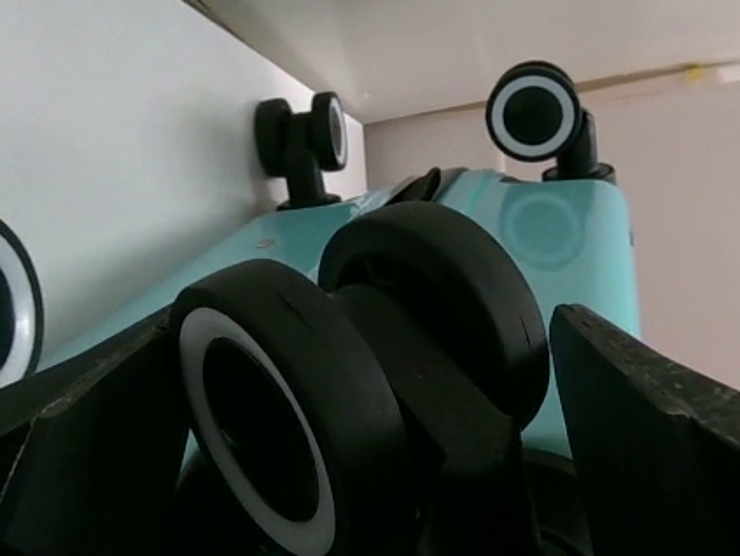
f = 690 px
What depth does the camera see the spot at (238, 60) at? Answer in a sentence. The estimated depth of the spot at (238, 60) from the camera is 42.0 cm.
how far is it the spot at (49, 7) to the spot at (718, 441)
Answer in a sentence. The actual distance between the spot at (49, 7) and the spot at (718, 441) is close to 27.2 cm.
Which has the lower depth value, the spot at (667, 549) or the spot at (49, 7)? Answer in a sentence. Of the spot at (667, 549) and the spot at (49, 7), the lower depth value goes to the spot at (667, 549).
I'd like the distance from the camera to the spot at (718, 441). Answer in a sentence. The spot at (718, 441) has a depth from the camera of 7.1 cm.
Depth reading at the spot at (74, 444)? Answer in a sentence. The range from the camera to the spot at (74, 444) is 9.1 cm.
